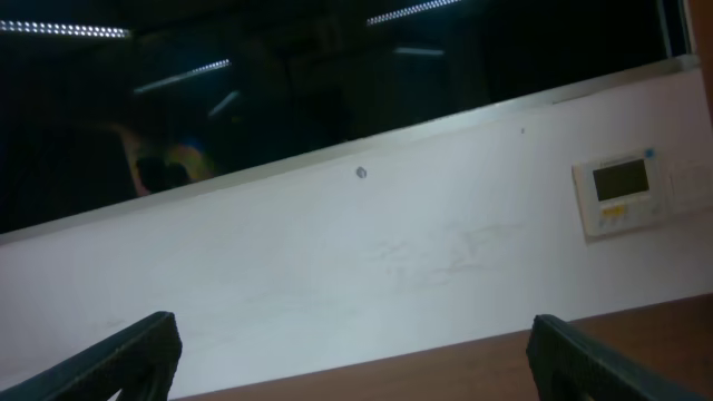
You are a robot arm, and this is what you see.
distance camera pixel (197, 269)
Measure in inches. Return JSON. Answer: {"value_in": 26.1}
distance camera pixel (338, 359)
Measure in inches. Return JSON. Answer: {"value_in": 25.8}
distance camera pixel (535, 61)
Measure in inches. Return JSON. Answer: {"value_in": 23.4}
